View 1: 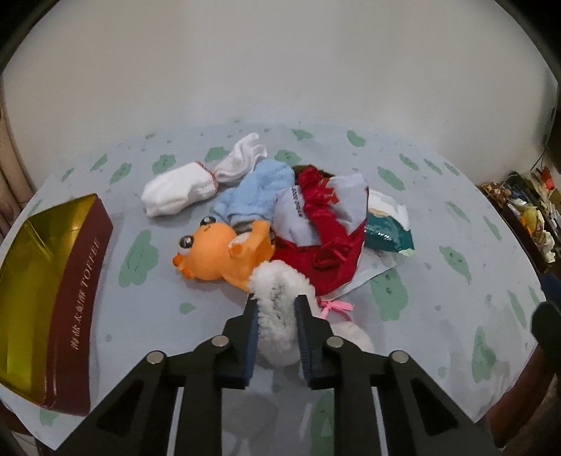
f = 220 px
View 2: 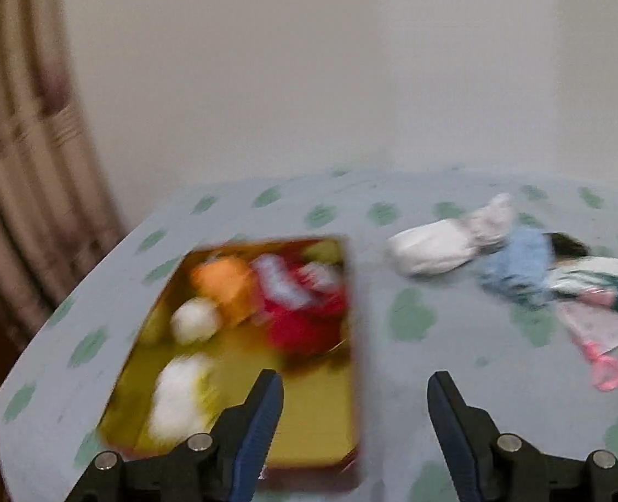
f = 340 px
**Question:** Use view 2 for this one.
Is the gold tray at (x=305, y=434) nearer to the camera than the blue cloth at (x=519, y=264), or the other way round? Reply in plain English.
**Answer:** Between the blue cloth at (x=519, y=264) and the gold tray at (x=305, y=434), the lens is nearest to the gold tray.

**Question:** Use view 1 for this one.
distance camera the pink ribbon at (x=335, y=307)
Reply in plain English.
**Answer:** Measured from the camera, the pink ribbon at (x=335, y=307) is 6.5 inches away.

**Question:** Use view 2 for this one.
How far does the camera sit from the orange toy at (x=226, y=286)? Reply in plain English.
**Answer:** The estimated depth of the orange toy at (x=226, y=286) from the camera is 12.0 inches.

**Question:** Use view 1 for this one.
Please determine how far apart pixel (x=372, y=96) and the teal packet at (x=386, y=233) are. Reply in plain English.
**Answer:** The actual distance between pixel (x=372, y=96) and the teal packet at (x=386, y=233) is close to 17.1 inches.

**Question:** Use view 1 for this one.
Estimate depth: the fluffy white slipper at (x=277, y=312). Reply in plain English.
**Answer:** The fluffy white slipper at (x=277, y=312) lies at roughly 4.6 inches from the camera.

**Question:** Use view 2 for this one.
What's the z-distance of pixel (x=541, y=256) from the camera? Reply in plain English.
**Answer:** Relative to the camera, pixel (x=541, y=256) sits at a depth of 11.8 inches.

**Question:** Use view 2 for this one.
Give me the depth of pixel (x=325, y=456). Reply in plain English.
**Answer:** Relative to the camera, pixel (x=325, y=456) sits at a depth of 7.8 inches.

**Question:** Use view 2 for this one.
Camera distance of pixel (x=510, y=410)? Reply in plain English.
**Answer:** Measured from the camera, pixel (x=510, y=410) is 7.5 inches away.

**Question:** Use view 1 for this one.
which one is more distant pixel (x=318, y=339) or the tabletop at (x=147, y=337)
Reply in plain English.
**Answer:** When pixel (x=318, y=339) and the tabletop at (x=147, y=337) are compared by camera distance, the farther is the tabletop at (x=147, y=337).

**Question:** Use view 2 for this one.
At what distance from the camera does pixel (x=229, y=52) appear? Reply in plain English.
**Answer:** From the lens, pixel (x=229, y=52) is about 21.0 inches away.

